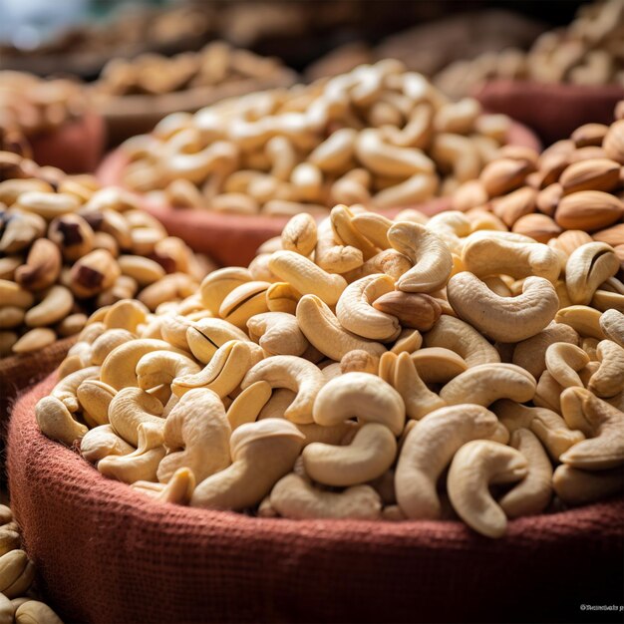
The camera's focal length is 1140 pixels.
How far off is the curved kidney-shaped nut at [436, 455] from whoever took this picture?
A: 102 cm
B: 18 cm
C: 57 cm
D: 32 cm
D
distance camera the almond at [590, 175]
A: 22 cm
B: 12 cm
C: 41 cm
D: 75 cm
C
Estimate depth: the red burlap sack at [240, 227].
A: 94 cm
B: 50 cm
B
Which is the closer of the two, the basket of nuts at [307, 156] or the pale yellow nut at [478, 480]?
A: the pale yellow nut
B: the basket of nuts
A
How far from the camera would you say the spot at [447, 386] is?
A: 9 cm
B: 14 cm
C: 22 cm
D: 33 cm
D
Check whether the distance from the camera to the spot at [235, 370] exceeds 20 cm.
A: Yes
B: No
A
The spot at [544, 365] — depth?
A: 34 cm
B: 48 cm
A
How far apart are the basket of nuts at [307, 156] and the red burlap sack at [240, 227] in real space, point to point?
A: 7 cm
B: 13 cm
A
